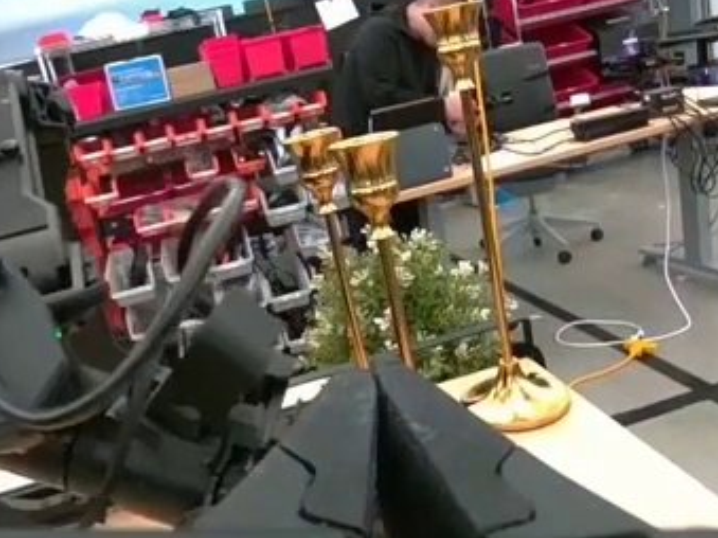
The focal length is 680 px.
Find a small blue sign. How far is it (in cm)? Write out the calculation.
Location: (134, 83)
Edges: (106, 89), (166, 77)
Span in pixels = sqrt((166 - 106)**2 + (89 - 77)**2) = 61 px
Real span ~ 19.7 cm
Distance = focal length * real span / span in pixels = 680 * 19.7 / 61 = 219.6 cm
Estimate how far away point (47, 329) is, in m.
0.252
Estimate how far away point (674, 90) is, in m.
2.772
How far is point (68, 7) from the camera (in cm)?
493.7
